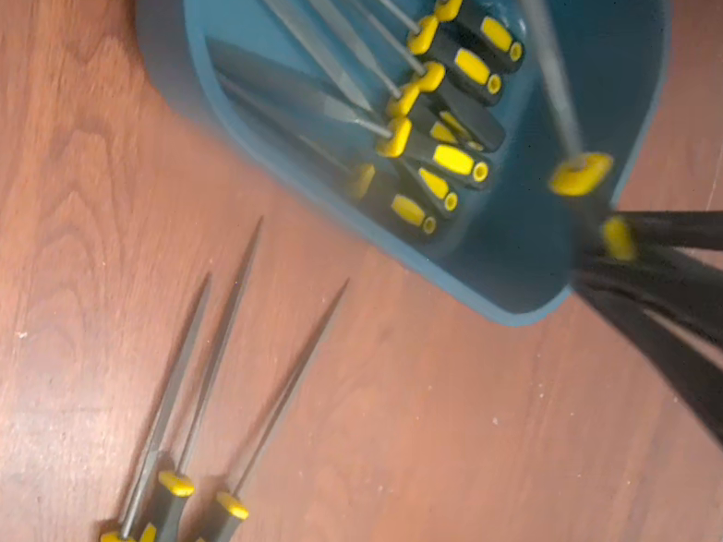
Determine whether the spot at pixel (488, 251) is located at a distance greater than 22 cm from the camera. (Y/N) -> Y
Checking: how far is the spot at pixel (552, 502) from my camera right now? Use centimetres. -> 52.5 cm
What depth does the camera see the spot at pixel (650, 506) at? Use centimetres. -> 64.5 cm
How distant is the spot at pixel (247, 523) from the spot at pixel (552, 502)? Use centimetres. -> 28.4 cm
